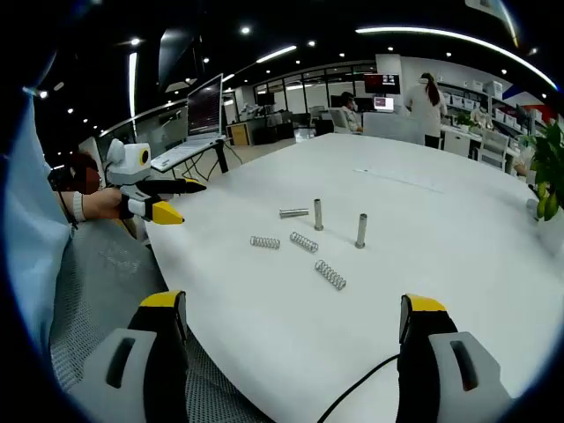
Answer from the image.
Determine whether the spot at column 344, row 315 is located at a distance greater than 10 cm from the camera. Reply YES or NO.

YES.

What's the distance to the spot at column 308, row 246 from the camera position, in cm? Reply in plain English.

Relative to the camera, the spot at column 308, row 246 sits at a depth of 29.3 cm.

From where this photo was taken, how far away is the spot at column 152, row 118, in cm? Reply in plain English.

The range from the camera to the spot at column 152, row 118 is 397.5 cm.

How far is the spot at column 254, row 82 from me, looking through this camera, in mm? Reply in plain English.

The estimated depth of the spot at column 254, row 82 from the camera is 4932 mm.

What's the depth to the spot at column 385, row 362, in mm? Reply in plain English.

From the lens, the spot at column 385, row 362 is about 130 mm away.

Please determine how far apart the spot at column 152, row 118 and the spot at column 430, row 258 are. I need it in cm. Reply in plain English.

Measured point to point, the spot at column 152, row 118 and the spot at column 430, row 258 are 651.8 cm apart.

